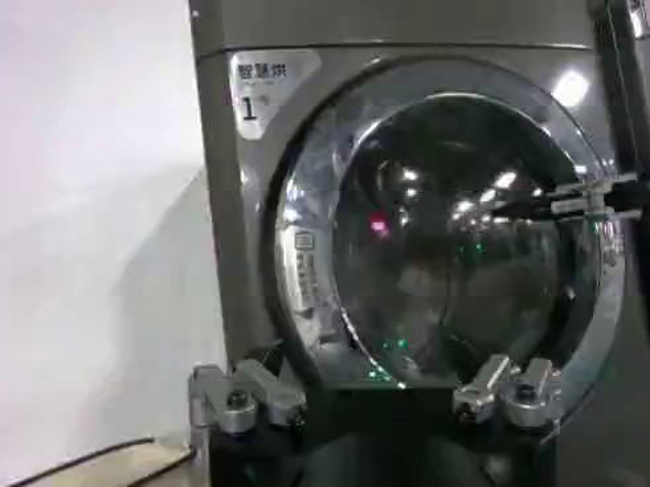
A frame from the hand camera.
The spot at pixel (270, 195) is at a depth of 593 millimetres.
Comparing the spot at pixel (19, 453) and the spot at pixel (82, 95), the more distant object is the spot at pixel (82, 95).
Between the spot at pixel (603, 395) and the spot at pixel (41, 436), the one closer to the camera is the spot at pixel (603, 395).
